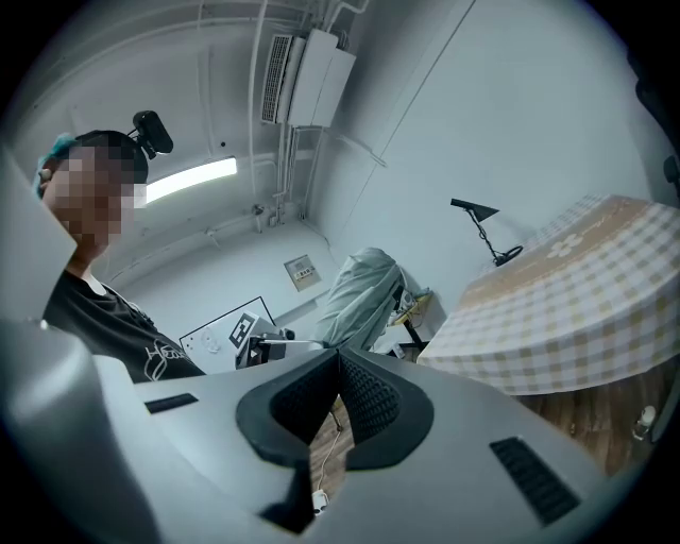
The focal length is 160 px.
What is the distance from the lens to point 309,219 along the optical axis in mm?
3124

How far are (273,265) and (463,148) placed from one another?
2706 mm

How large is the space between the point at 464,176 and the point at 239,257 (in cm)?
295.5

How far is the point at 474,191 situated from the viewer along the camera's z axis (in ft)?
2.98

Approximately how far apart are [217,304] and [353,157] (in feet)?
8.75

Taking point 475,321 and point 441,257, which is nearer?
point 475,321

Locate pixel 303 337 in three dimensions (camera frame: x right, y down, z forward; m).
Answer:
(-0.535, 0.976, 2.235)

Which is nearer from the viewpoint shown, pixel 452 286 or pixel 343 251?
pixel 452 286

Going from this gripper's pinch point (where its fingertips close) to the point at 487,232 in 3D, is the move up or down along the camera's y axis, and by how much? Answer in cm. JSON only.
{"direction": "up", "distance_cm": 34.9}

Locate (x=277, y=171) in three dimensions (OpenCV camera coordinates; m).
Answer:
(-0.856, -1.377, 1.938)

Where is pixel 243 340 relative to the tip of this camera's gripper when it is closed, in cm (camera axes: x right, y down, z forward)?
(-13.3, 4.8, 9.7)

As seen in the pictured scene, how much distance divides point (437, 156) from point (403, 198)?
0.49m

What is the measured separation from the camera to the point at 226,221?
2.08 m

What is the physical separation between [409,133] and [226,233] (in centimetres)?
281.7

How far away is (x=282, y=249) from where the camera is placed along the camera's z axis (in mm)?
2654

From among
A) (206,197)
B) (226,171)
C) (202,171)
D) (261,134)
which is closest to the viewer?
(202,171)

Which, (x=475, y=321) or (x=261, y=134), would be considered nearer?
(x=475, y=321)

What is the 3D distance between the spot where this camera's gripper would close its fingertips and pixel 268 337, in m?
0.14

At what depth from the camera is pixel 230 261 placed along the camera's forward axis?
89.14 inches

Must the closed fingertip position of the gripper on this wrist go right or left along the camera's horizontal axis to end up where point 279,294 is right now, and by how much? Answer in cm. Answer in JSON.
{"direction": "left", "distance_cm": 90.0}

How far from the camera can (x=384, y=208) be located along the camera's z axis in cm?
166.4

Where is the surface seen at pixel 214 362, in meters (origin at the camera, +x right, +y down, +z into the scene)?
(-1.420, 1.039, 1.396)

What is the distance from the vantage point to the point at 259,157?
1660 mm

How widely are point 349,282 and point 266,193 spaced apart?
8.833 ft

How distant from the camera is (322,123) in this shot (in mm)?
1394

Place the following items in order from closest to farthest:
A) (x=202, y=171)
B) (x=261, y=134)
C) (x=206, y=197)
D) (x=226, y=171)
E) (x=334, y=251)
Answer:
(x=202, y=171) < (x=226, y=171) < (x=261, y=134) < (x=206, y=197) < (x=334, y=251)

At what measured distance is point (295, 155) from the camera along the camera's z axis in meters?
1.89
